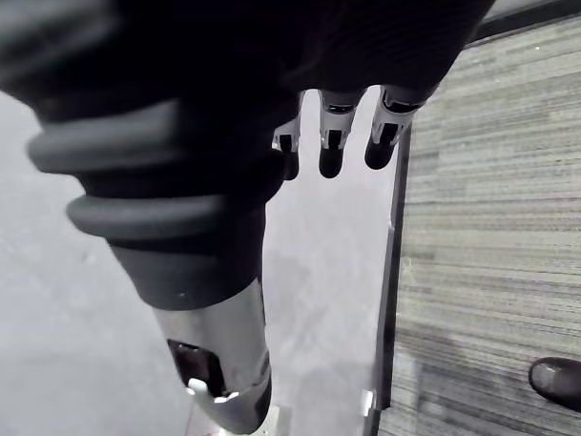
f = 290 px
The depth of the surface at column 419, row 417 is 522 mm.
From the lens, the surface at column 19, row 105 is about 152 mm away.
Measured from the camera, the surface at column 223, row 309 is 65 mm away.
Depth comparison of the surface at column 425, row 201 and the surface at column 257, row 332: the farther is the surface at column 425, row 201.
